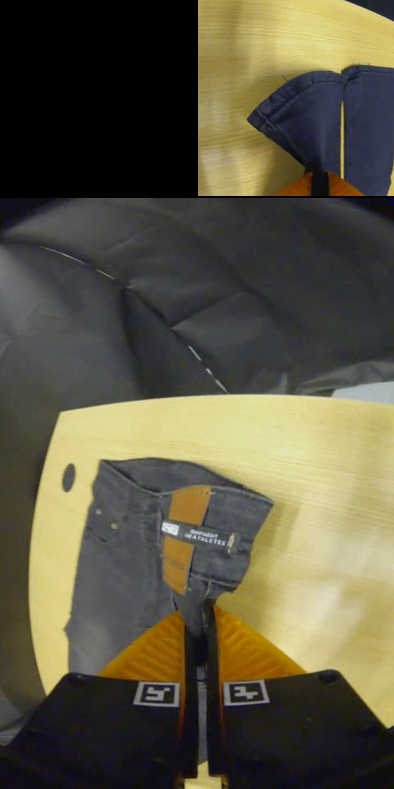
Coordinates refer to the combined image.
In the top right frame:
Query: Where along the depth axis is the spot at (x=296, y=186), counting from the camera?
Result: 12 centimetres
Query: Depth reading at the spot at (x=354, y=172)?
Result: 32 centimetres
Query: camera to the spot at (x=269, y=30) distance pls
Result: 22 centimetres
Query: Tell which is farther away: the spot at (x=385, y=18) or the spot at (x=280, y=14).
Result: the spot at (x=385, y=18)
